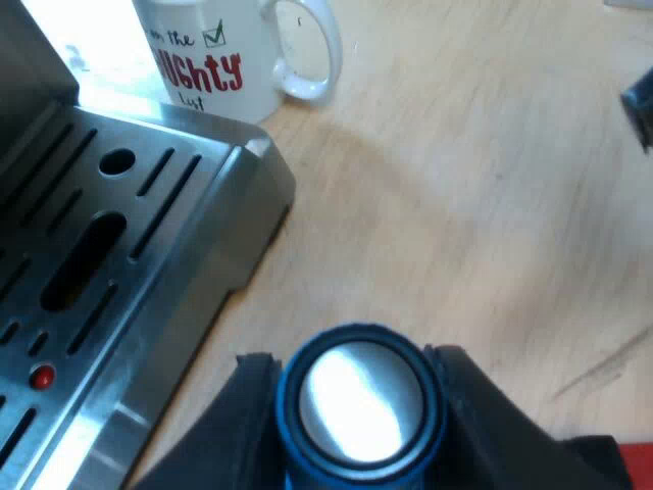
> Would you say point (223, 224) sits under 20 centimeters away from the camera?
no
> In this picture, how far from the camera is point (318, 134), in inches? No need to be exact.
It's roughly 16 inches from the lens.
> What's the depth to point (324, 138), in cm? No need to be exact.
I'd say 39 centimeters.
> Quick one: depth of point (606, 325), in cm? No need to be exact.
It's 30 centimeters away.
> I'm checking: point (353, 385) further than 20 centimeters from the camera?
no
